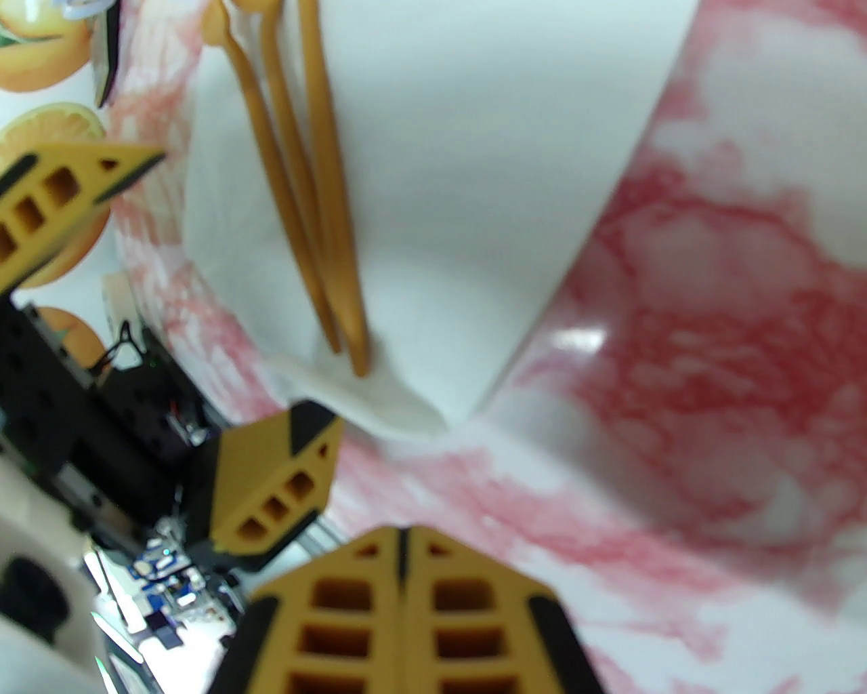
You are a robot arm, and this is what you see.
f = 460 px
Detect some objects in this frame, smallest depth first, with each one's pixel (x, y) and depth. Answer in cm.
- white napkin: [483, 142]; 9.1 cm
- wooden utensil: [215, 28]; 13.3 cm
- wooden utensil: [343, 281]; 13.4 cm

